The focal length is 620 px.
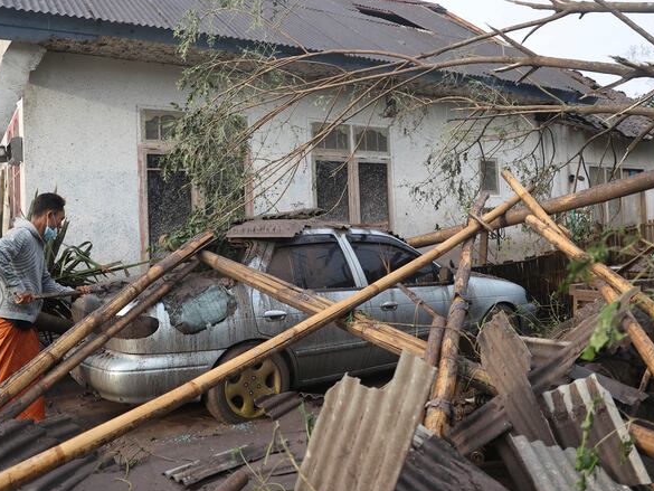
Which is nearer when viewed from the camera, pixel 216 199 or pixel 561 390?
pixel 561 390

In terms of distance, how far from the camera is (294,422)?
4536mm

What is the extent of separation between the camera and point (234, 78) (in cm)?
681

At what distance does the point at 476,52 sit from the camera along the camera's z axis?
10.5 meters

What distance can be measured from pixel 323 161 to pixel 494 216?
5235 mm

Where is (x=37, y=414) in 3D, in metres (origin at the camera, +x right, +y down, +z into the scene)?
(-2.13, 1.24, 4.55)

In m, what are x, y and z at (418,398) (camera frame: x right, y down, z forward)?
(0.40, 0.66, 2.73)

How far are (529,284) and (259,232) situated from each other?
551 cm

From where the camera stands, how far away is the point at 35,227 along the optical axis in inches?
193

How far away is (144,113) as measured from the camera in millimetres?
8004

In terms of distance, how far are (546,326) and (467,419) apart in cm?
425

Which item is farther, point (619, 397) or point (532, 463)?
point (619, 397)

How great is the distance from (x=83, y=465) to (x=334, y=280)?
295 cm

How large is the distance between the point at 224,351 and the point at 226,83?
9.17ft

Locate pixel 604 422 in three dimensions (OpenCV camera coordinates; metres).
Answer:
(1.46, 0.93, 3.35)

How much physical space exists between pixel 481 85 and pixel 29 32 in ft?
16.4

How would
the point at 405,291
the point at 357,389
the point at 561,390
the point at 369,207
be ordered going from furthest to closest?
the point at 369,207, the point at 405,291, the point at 561,390, the point at 357,389

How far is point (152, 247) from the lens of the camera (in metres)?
7.72

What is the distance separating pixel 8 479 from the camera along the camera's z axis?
264 cm

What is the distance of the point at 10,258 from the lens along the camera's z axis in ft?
15.2

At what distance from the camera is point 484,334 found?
147 inches

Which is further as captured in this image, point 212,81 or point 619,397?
point 212,81

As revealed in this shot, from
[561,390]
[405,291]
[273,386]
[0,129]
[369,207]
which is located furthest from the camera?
[369,207]
